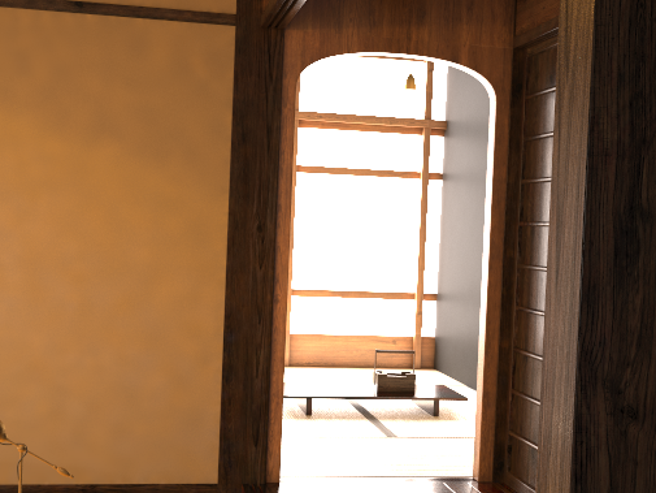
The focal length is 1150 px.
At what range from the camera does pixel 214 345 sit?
5.07 m

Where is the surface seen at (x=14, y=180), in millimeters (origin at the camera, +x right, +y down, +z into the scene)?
(-1309, -277, 4927)

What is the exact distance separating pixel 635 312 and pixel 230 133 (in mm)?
3926

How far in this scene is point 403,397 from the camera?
23.3 ft

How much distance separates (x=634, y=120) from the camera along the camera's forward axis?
4.09 ft

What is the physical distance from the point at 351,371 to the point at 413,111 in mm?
5863

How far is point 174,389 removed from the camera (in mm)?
5051

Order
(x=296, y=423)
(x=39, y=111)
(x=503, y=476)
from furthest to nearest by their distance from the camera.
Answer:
(x=296, y=423) > (x=503, y=476) > (x=39, y=111)

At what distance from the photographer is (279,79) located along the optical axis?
16.7 feet

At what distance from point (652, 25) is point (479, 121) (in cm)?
736

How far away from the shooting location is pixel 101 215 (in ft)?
16.4

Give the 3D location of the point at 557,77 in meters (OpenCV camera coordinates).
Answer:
(0.27, -0.20, 1.34)

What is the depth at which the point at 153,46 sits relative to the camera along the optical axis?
5.00 m

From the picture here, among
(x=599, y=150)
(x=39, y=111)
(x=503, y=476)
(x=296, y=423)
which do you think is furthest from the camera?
(x=296, y=423)

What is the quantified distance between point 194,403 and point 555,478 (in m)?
3.89

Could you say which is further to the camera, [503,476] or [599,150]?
[503,476]

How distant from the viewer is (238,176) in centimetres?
507

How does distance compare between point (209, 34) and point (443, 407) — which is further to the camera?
point (443, 407)

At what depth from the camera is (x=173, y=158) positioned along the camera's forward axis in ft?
16.5

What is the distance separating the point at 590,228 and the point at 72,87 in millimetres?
4006

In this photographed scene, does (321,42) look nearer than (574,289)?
No

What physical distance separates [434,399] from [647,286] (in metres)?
5.95

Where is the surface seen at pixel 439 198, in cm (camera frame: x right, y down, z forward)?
(137, -59, 1401)
